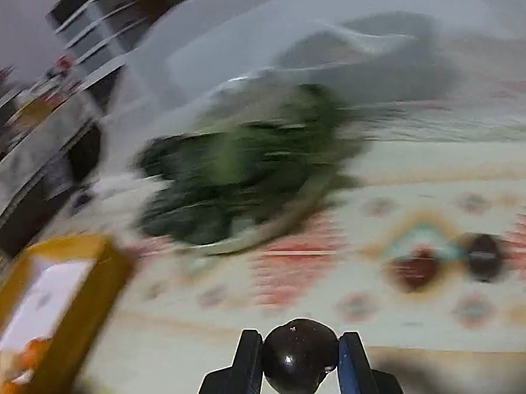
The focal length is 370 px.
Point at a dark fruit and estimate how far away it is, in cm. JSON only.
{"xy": [300, 350], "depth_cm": 11.2}
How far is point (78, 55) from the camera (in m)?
1.25
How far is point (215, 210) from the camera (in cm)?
29.6
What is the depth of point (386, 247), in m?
0.24
